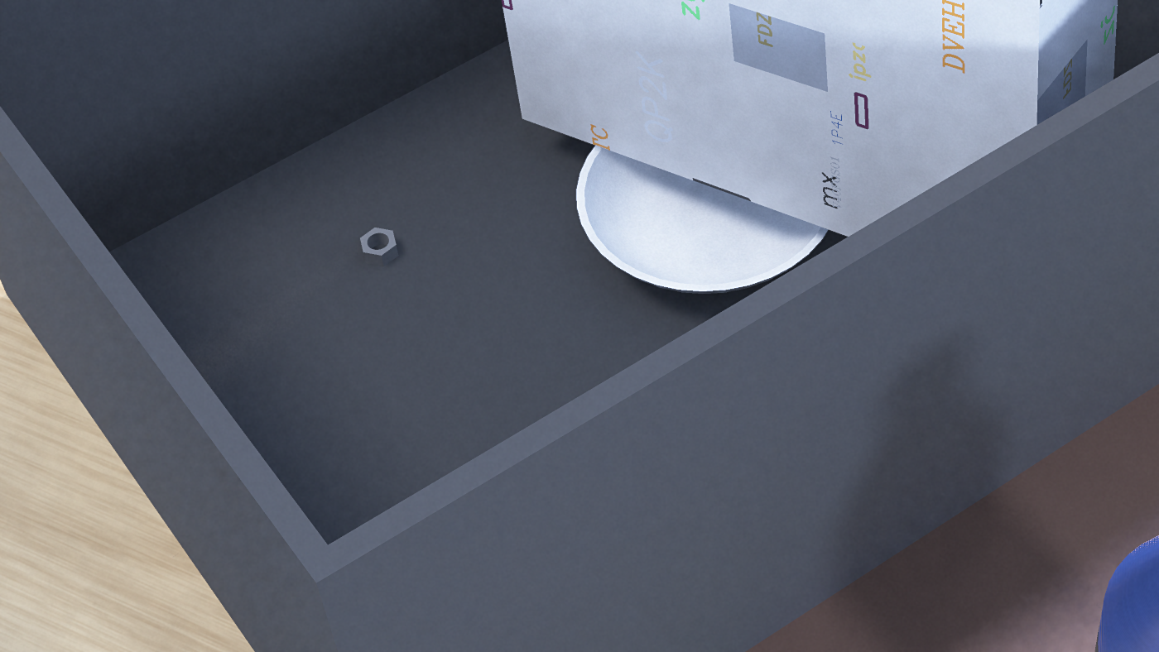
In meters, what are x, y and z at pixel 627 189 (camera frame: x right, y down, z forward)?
(0.019, -0.053, 0.902)

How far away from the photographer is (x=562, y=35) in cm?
86.4

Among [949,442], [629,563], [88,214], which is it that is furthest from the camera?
[88,214]

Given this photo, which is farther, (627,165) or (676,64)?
(627,165)

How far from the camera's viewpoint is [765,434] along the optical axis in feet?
2.284

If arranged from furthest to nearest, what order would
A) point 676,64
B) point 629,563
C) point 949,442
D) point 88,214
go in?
point 88,214, point 676,64, point 949,442, point 629,563

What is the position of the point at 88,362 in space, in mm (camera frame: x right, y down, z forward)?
(-166, 12, 794)

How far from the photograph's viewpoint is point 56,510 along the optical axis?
0.842 metres

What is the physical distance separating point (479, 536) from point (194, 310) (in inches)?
11.19

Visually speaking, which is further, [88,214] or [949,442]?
[88,214]

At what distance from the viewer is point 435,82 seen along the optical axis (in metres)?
0.957

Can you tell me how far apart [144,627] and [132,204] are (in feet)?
0.592

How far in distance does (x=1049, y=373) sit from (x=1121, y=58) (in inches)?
6.74

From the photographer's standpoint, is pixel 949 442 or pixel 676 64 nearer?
pixel 949 442

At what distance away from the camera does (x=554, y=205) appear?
2.985ft

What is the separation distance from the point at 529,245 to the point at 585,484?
25.5 cm

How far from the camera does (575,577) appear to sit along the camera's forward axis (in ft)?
2.248

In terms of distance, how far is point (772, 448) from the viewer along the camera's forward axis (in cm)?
70.4

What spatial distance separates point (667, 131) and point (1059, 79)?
164mm

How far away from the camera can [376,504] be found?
2.718 ft

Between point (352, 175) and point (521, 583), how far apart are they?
0.300 m

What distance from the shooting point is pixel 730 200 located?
89.9 centimetres

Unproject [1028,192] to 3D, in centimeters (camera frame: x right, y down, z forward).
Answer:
(13.3, -4.0, 69.5)
